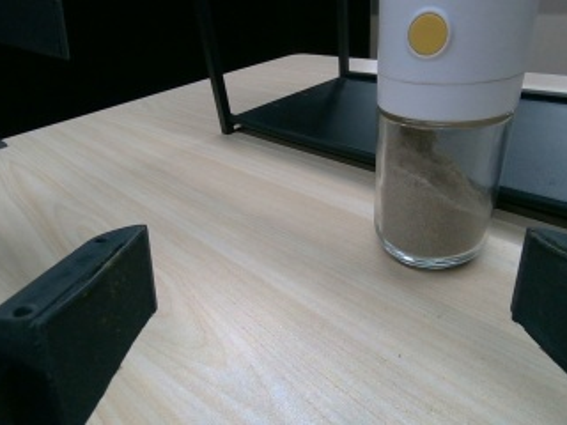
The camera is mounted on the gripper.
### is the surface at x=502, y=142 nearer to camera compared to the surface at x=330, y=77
Yes.

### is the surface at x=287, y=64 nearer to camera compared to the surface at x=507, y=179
No.

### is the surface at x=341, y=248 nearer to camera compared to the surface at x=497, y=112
No.

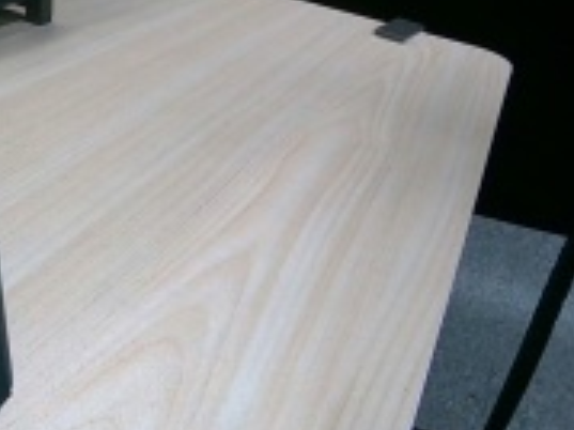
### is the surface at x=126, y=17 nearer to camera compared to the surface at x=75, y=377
No.

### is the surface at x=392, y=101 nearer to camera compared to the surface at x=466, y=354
Yes.

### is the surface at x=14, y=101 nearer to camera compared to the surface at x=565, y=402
Yes.

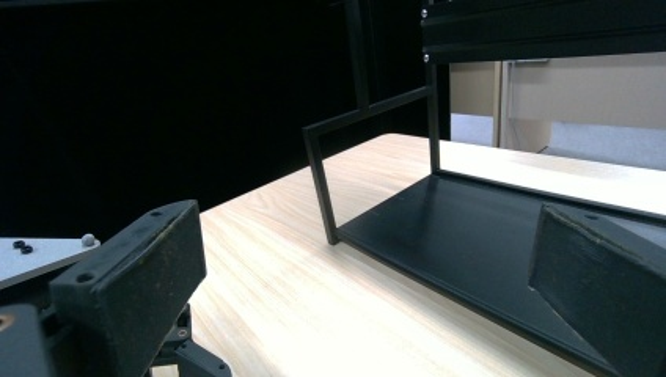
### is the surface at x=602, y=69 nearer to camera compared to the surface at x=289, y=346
No.

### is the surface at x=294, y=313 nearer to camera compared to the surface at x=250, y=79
Yes.

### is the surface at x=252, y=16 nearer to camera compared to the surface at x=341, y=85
Yes.

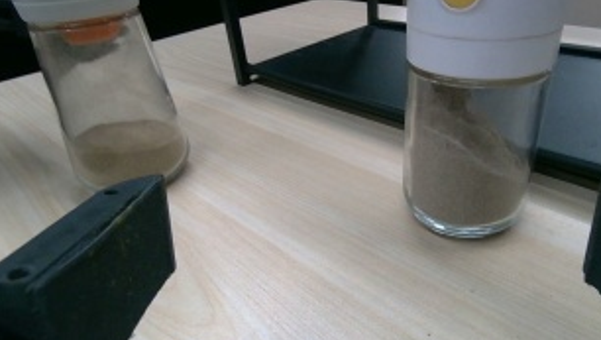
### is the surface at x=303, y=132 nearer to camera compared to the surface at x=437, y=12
No.

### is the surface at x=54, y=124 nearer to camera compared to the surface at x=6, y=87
Yes.

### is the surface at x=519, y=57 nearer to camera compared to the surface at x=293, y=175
Yes.

